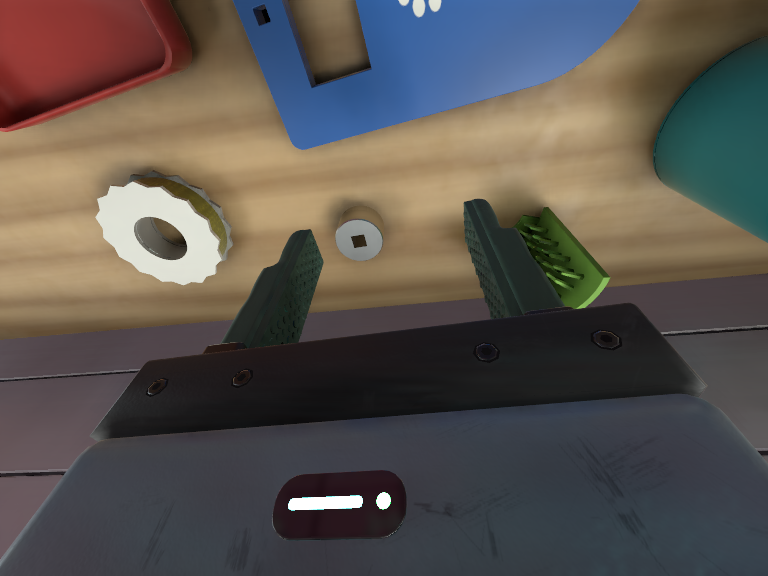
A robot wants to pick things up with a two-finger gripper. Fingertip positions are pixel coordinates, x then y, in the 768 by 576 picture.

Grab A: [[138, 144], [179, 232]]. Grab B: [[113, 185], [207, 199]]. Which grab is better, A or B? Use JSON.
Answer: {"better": "A", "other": "too_narrow"}

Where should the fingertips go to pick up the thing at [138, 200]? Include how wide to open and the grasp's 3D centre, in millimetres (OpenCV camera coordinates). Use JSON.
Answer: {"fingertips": [[114, 157], [171, 229]], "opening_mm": 64, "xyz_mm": [-198, -76, 260]}

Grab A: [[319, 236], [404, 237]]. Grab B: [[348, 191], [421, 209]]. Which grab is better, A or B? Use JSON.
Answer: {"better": "A", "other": "slips"}

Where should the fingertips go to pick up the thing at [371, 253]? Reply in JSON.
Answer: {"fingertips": [[325, 221], [395, 235]]}

